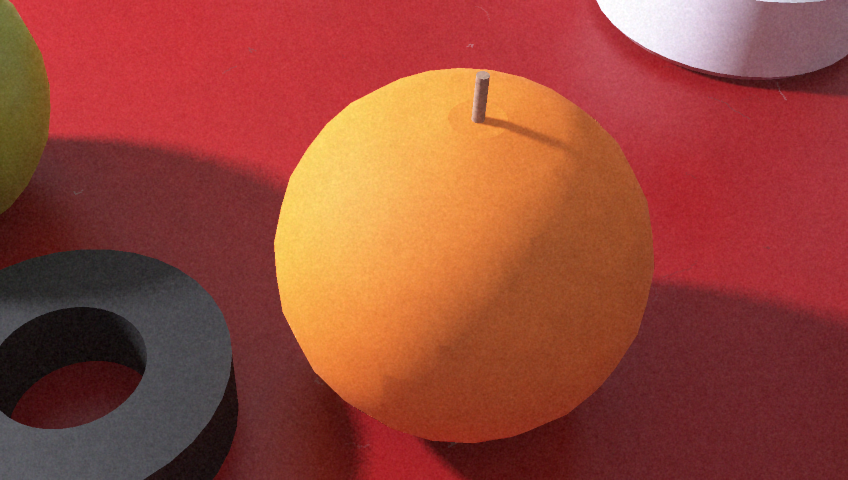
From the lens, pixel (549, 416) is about 21.0 centimetres away.
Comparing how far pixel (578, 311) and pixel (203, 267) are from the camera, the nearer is pixel (578, 311).
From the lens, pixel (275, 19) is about 34.7 centimetres away.
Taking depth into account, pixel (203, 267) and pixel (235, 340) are 2.6 centimetres apart.
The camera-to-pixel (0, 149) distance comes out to 24.1 centimetres.
